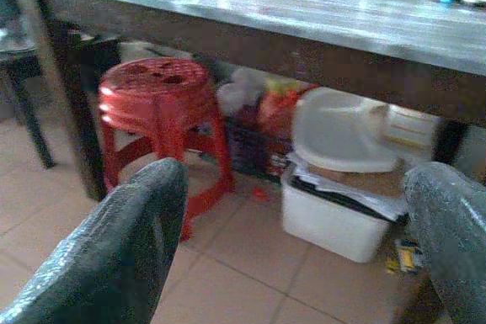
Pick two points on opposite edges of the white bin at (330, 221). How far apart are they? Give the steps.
Actual span ≈ 30.0 cm
Endpoints: (283, 194), (377, 248)
Apparent span = sqrt((377 - 283)^2 + (248 - 194)^2) = 108 px
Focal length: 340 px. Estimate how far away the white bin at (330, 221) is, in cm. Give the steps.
Depth = focal length * actual span / apparent span = 340 * 30.0 / 108 = 94.4 cm
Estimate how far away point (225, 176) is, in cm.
112.3
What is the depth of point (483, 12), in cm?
64.7
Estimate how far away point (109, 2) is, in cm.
63.3
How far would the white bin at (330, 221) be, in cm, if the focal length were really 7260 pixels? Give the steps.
Depth = focal length * actual span / apparent span = 7260 * 30.0 / 108 = 2016.7 cm
